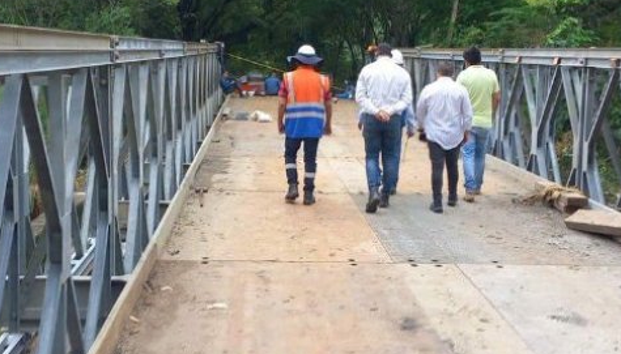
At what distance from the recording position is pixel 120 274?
5480mm

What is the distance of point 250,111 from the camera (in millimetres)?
18124

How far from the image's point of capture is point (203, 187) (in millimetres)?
8899

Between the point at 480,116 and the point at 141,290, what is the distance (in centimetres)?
495

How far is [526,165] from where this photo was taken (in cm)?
1061

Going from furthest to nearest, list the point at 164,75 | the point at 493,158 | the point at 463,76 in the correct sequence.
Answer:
1. the point at 493,158
2. the point at 463,76
3. the point at 164,75

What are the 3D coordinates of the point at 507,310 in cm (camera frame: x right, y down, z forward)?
(114, 77, 524)

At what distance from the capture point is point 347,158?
38.0 ft

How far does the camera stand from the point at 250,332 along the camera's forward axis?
4705 millimetres

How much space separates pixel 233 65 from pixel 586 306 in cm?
2884

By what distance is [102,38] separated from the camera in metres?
4.84

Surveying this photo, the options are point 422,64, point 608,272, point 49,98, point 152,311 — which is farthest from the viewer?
point 422,64

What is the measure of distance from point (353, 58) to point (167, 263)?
28.6m

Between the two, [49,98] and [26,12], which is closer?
[49,98]

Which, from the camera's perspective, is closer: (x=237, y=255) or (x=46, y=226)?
(x=46, y=226)

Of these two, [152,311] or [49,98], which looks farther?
[152,311]

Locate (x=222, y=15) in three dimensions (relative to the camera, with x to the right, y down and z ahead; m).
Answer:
(-2.90, -5.38, 29.14)

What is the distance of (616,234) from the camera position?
271 inches

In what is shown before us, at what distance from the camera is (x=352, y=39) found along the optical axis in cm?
3423

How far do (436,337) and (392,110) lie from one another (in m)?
3.68

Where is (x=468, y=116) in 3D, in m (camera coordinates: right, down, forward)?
(1.44, -0.55, 8.22)

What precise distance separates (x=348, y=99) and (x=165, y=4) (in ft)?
20.1

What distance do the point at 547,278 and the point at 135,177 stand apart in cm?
285
